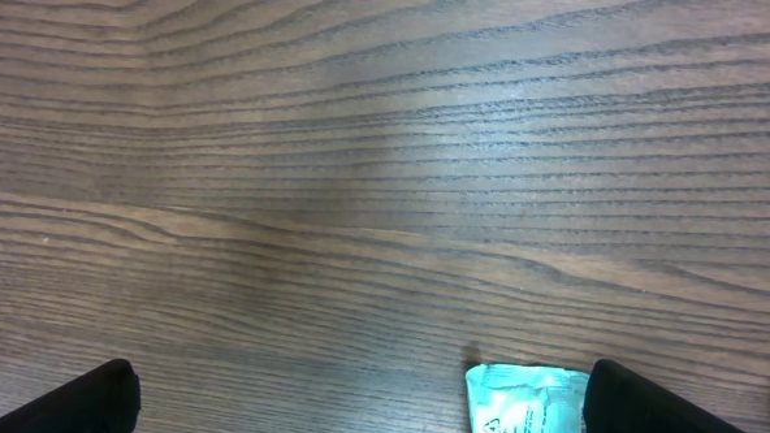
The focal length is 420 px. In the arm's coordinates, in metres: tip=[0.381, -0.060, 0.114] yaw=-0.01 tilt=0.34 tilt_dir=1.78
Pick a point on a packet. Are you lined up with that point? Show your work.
Packet: at (526, 397)
Spot straight below the gripper: (371, 272)
Offset right in the image ≈ 0.076 m
Offset up in the image ≈ -0.055 m
Image right, in the arm's axes = (cos(yaw), sin(yaw)) = (cos(-0.01), sin(-0.01)) = (1.000, -0.010)
Image up, in the arm's axes = (-sin(yaw), cos(yaw)) = (0.010, 1.000)
Move = offset right × image right + offset up × image up = 0.076 × (1.000, -0.010) + (-0.055) × (0.010, 1.000) = (0.075, -0.056) m
New position = tip + move = (0.381, -0.060) + (0.075, -0.056) = (0.456, -0.116) m
Length of the move = √(0.075² + (-0.056)²) = 0.094 m
Lined up (within 0.02 m)? 0.094 ≥ 0.02, so no
